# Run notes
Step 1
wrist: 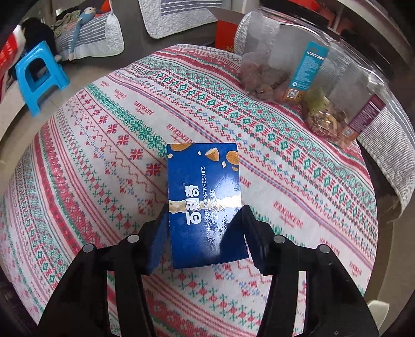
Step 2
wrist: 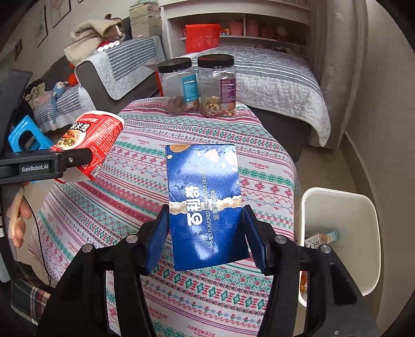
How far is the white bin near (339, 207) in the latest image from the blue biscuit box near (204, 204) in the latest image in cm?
34.6 cm
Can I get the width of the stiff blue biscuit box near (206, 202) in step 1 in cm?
5.2 cm
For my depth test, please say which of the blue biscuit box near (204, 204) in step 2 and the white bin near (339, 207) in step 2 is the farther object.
the white bin
